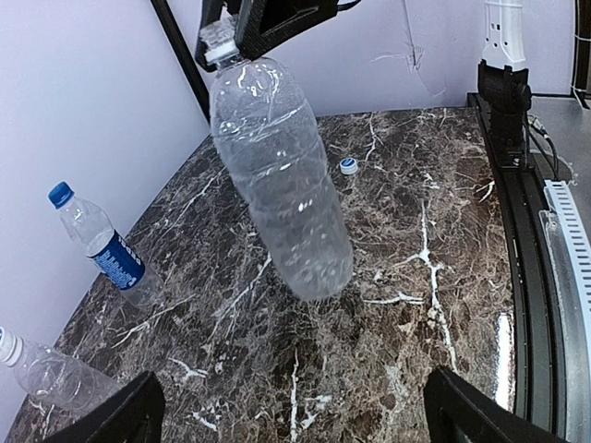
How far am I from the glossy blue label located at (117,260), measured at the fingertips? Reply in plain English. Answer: The distance from the fingertips to the glossy blue label located at (117,260) is 367 millimetres.
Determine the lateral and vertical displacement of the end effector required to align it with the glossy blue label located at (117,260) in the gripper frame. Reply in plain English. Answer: To line the gripper up with the glossy blue label located at (117,260) in its own frame, it should move 231 millimetres left and 113 millimetres down.
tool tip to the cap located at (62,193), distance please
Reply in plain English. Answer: The distance from the fingertips to the cap located at (62,193) is 364 millimetres.
